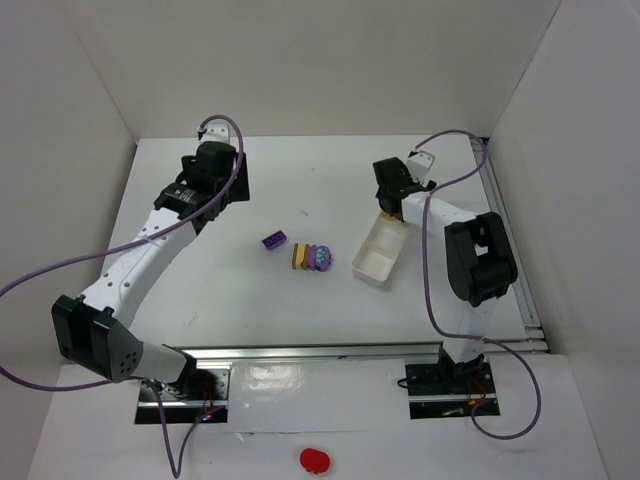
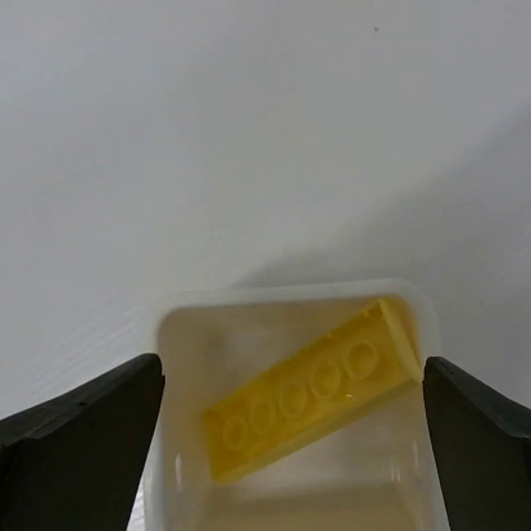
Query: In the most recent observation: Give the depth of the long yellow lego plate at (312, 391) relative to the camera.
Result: About 17.5 centimeters
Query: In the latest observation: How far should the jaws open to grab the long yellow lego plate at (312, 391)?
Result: About 3.0 centimeters
